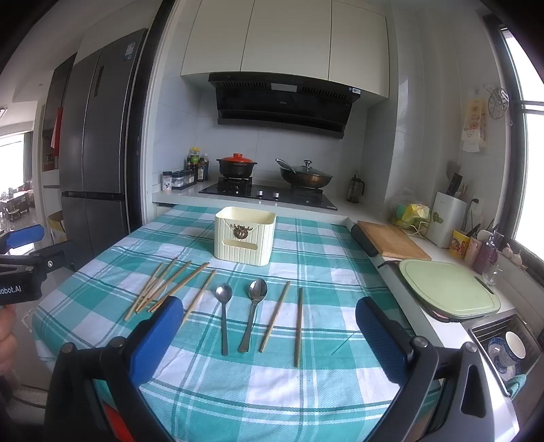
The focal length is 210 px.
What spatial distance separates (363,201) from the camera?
1288 millimetres

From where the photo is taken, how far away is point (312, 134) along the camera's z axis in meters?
1.355

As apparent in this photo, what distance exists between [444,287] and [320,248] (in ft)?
1.479

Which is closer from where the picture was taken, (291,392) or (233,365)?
(291,392)

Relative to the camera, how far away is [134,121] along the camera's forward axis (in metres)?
0.787

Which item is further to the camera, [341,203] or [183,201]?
[341,203]

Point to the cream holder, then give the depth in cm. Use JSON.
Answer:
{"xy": [245, 236], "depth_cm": 54.9}

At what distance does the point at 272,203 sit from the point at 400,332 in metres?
0.983

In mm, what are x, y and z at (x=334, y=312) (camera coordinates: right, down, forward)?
(146, 170, 425)

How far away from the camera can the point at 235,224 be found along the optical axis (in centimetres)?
54.0

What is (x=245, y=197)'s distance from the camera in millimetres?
1083

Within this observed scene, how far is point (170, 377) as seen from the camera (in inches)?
9.09

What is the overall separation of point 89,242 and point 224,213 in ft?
4.137

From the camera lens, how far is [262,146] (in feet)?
4.644

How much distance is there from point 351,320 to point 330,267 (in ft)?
0.748

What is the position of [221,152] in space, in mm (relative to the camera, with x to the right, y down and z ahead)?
(-350, -616, 1445)

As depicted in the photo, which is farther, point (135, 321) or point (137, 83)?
point (137, 83)

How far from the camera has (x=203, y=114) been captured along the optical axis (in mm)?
1341
